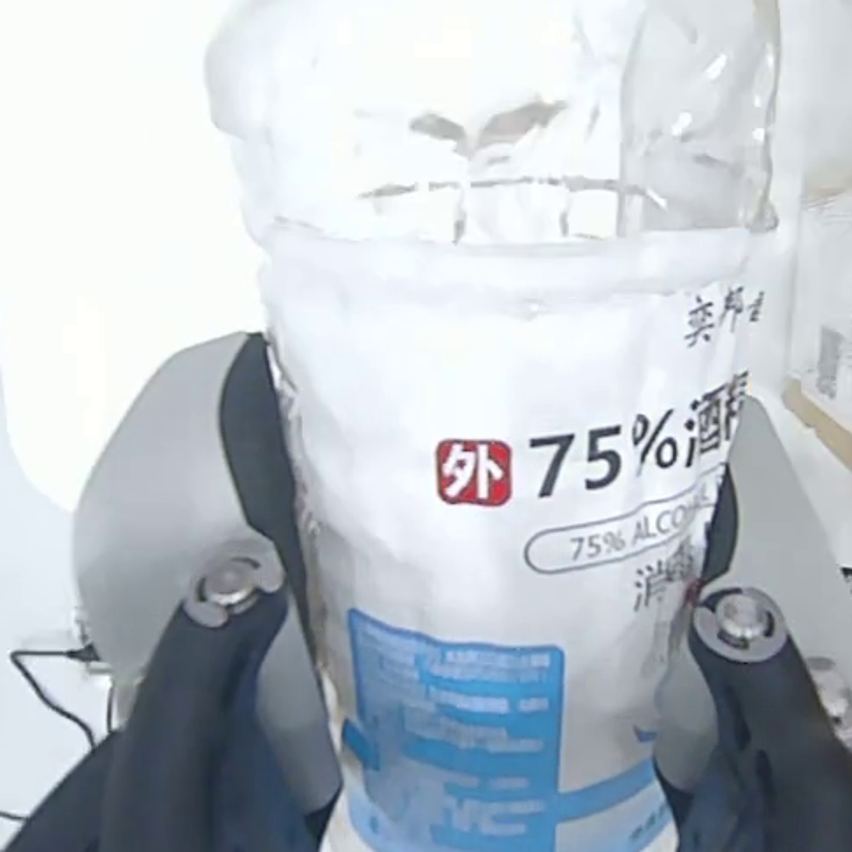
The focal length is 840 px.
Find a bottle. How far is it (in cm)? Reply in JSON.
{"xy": [499, 83], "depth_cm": 7.5}
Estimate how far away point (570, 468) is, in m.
0.090
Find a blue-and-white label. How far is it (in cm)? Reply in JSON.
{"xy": [461, 728], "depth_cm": 10.9}
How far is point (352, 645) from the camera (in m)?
0.110
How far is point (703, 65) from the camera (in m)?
0.081
